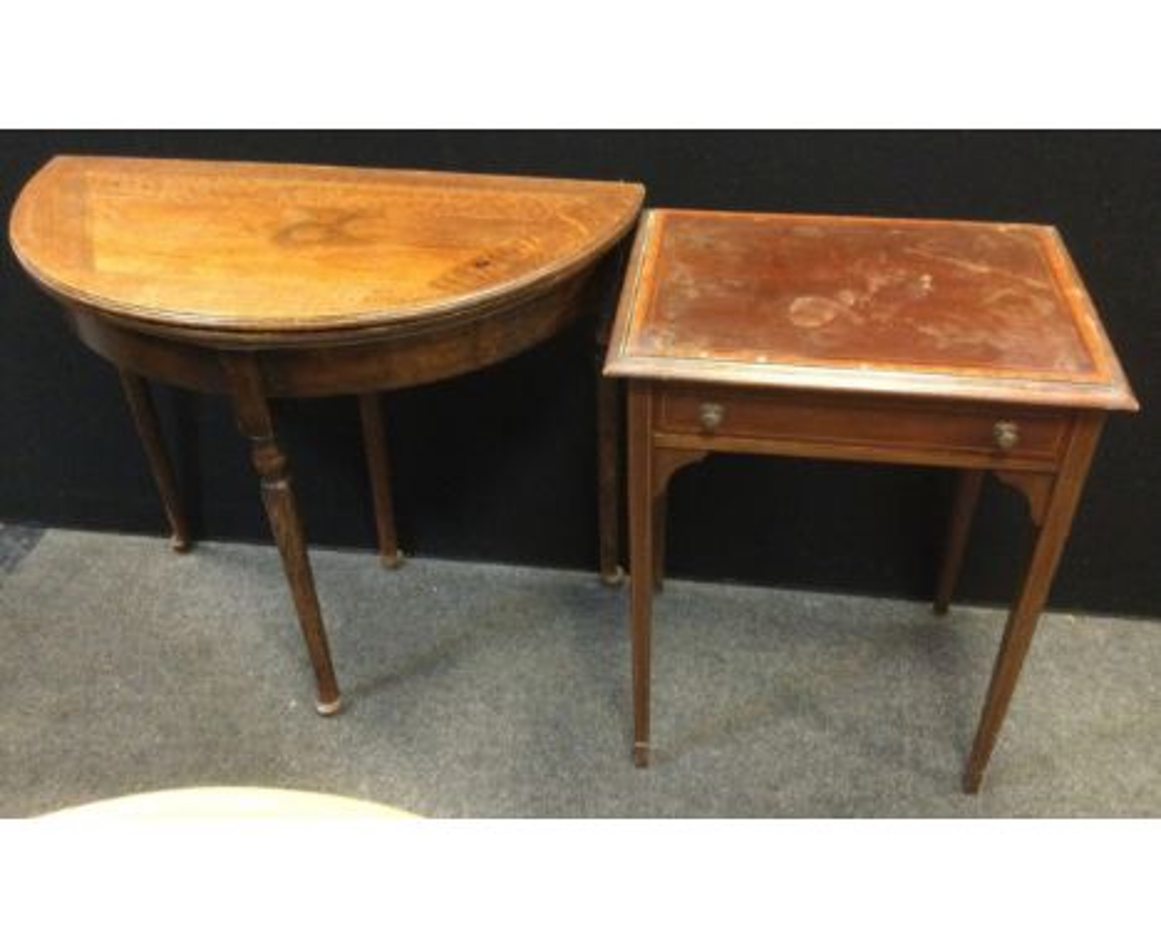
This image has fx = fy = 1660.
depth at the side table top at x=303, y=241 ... 216.6 cm.
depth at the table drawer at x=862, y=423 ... 200.2 cm.
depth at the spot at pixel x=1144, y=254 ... 229.6 cm.
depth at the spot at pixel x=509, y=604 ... 275.1 cm.
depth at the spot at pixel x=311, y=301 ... 202.6 cm.
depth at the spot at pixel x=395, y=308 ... 200.8 cm.
